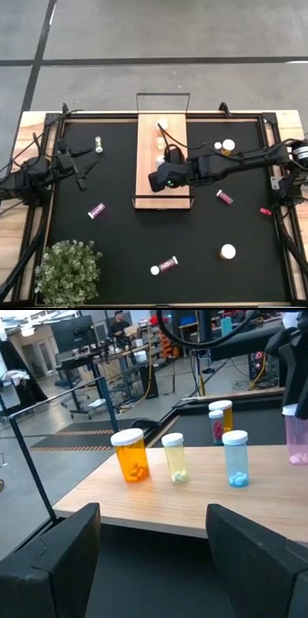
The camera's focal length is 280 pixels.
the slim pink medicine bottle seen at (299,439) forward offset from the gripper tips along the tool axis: 17.9 centimeters
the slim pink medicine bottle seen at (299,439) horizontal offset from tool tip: right 16.3 centimeters
